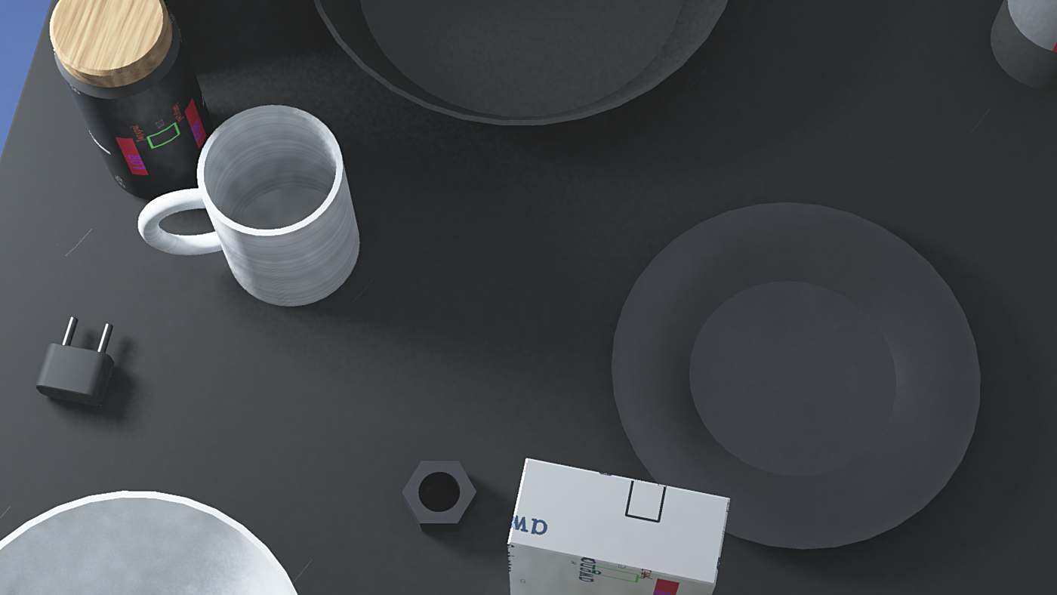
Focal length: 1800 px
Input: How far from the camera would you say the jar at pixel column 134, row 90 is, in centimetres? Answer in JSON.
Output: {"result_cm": 85.8}
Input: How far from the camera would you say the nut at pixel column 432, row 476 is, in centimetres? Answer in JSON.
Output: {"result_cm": 89.8}
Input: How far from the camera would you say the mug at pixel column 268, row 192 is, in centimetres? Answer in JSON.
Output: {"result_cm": 96.7}
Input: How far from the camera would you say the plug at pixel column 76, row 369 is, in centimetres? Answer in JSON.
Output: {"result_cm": 91.4}
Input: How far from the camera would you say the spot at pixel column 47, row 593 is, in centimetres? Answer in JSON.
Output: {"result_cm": 87.0}
